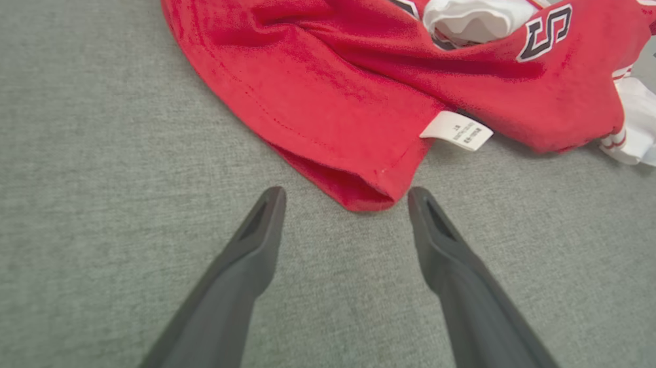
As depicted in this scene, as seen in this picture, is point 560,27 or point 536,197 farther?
point 560,27

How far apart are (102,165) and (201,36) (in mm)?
79

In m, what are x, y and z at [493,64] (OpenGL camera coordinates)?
(0.097, 0.071, -0.178)

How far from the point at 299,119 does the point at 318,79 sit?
3.1 centimetres

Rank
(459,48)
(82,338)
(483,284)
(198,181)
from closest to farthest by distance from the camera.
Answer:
(483,284) < (82,338) < (198,181) < (459,48)

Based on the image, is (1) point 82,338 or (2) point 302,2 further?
(2) point 302,2

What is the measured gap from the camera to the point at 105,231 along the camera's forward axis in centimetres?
11.8

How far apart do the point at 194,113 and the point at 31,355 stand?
10.1 centimetres

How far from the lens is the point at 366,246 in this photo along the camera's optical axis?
0.451ft

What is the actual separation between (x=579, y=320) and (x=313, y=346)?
0.433 feet

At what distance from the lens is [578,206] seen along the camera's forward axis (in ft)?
0.589

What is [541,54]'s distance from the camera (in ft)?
0.619

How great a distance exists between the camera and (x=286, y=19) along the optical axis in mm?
174

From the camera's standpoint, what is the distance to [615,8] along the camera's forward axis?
0.695ft

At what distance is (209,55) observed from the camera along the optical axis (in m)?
0.161

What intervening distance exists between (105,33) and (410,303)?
194mm

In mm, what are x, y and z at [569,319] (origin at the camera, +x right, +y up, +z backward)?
(117, -66, -145)

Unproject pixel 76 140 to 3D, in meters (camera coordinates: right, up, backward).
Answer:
(-0.099, 0.017, -0.131)

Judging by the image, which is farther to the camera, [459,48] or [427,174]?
[459,48]

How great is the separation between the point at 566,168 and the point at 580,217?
35 mm

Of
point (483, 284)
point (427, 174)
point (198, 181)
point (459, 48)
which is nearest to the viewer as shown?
point (483, 284)

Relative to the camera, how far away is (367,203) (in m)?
0.143

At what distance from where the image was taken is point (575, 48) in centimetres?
20.6
